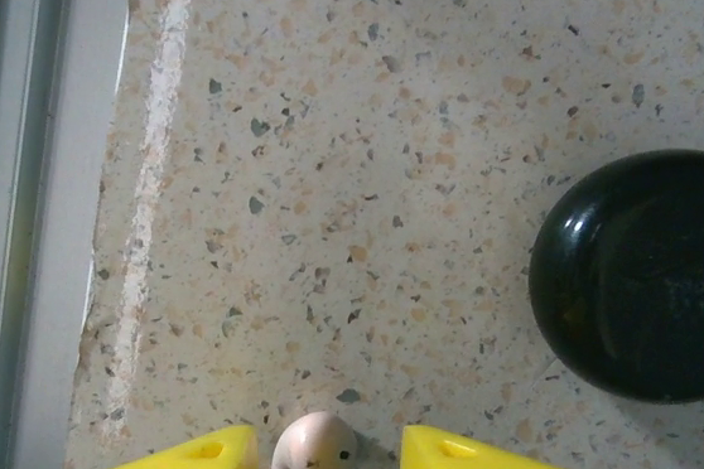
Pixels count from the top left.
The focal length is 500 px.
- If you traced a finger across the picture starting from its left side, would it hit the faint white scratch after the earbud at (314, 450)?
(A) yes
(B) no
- B
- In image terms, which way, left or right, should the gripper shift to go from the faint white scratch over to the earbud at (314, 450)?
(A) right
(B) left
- A
